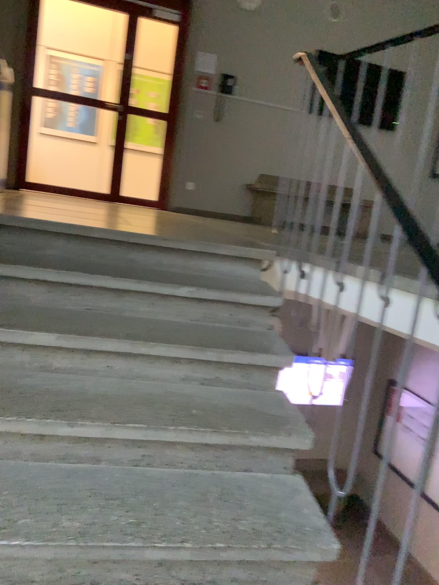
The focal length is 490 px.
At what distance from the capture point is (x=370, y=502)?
1.24 metres

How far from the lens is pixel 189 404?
165cm

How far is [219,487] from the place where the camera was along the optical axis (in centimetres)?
147

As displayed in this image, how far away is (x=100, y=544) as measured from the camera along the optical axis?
1209 millimetres

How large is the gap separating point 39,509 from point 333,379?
3.06 feet

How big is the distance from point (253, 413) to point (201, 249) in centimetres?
94

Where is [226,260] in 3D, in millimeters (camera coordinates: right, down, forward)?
(37, -123, 2338)

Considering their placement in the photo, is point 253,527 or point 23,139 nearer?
point 253,527

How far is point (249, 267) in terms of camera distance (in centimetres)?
233

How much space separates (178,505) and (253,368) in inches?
24.9

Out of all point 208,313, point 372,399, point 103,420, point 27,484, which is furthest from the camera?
point 208,313

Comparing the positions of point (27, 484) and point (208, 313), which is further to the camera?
point (208, 313)

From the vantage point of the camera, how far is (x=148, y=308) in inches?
79.2

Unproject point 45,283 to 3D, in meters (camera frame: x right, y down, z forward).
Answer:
(-0.70, -0.01, 1.98)

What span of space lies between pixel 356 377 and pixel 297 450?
0.38m

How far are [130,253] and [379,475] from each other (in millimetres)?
1483

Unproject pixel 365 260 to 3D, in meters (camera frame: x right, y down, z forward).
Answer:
(0.54, -0.09, 1.80)

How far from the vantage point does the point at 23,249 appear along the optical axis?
6.96ft

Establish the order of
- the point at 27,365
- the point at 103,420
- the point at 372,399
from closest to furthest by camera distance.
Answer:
the point at 372,399
the point at 103,420
the point at 27,365

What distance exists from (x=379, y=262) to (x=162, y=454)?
124 centimetres

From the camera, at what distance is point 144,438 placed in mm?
1489

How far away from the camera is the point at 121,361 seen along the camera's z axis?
1744 millimetres

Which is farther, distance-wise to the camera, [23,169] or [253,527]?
[23,169]
